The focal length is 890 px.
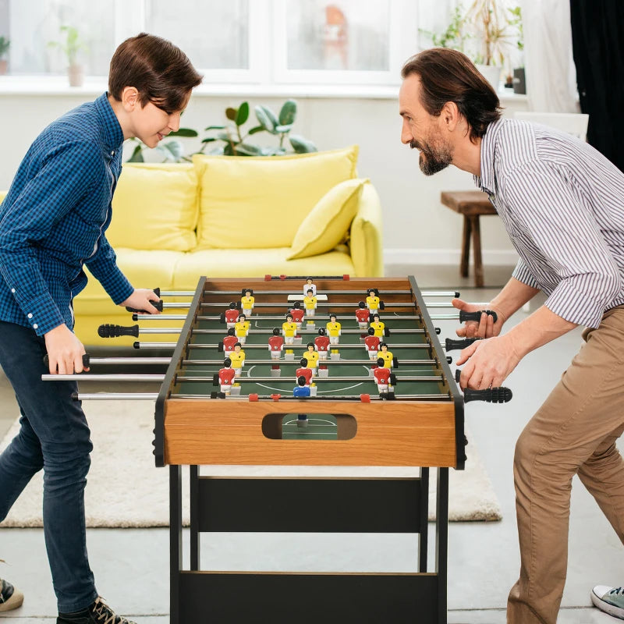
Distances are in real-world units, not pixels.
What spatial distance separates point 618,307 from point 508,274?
4141 mm

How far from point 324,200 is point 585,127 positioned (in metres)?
2.02

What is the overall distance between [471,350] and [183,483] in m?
1.47

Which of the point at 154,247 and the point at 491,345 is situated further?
the point at 154,247

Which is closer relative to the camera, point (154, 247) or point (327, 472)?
point (327, 472)

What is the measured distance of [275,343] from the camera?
2006 mm

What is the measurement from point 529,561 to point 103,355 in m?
2.82

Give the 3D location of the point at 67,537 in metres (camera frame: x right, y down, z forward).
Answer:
(-0.57, 0.52, 2.07)

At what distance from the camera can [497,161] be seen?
1893mm

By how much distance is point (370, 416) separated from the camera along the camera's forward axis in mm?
1664

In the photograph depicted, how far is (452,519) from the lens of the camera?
282 cm

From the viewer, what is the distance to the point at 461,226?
247 inches

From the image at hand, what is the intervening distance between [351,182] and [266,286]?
1756 mm

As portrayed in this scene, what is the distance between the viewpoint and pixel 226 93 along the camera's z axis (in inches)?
235

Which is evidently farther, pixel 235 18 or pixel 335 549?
pixel 235 18

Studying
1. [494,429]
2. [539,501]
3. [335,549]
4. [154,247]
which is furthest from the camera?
[154,247]

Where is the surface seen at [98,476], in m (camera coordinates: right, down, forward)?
(-0.74, 0.57, 3.09)

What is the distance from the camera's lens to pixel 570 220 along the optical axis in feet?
5.81

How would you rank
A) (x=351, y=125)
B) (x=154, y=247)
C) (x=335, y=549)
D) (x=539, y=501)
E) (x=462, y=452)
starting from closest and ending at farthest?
(x=462, y=452) → (x=539, y=501) → (x=335, y=549) → (x=154, y=247) → (x=351, y=125)

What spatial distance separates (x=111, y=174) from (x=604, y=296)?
112cm

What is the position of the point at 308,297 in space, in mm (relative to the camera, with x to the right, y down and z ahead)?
(-9, -38, 2373)

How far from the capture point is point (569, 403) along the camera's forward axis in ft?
6.29

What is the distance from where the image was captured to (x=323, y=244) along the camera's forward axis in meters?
4.11
